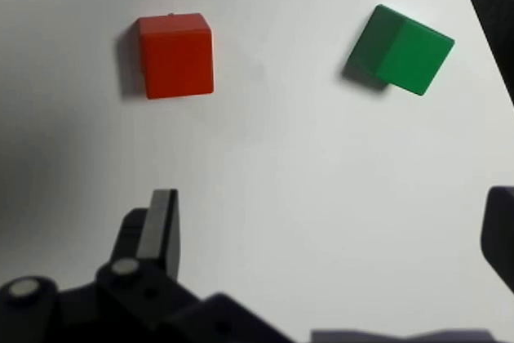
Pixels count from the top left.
distance from the orange-red block near (175, 35) to the green cube near (400, 51) is roughly 6.9 inches
The breadth of the green cube is about 2.6 inches.
The physical width of the orange-red block comes out to 1.9 inches.
From the viewpoint of this photo, the green cube is 16.9 inches away.
